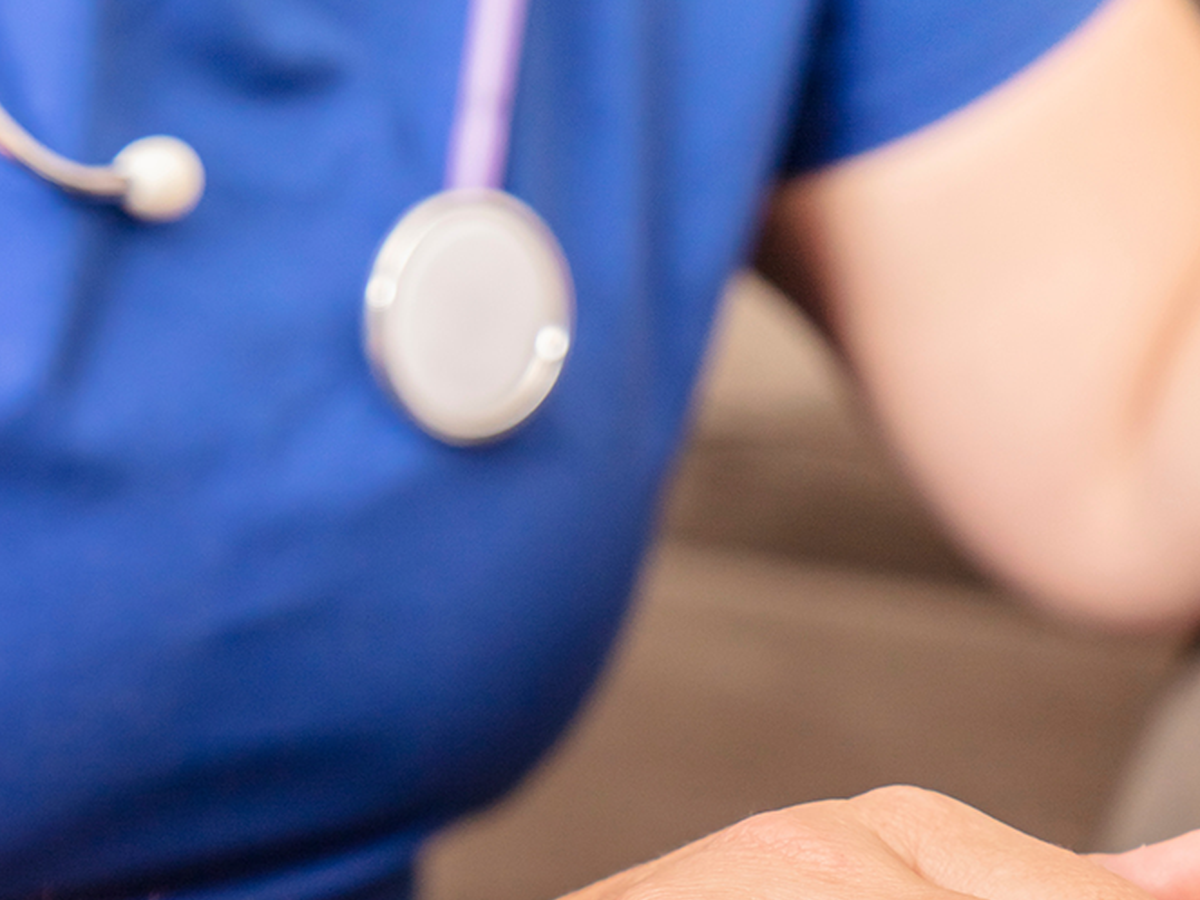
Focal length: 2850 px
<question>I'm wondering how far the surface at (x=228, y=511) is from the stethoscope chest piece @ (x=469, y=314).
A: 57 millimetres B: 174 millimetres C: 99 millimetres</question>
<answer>A</answer>
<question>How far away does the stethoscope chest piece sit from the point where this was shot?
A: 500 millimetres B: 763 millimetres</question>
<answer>A</answer>
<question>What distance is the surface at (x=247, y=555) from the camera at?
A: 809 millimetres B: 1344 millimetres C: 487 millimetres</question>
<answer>C</answer>
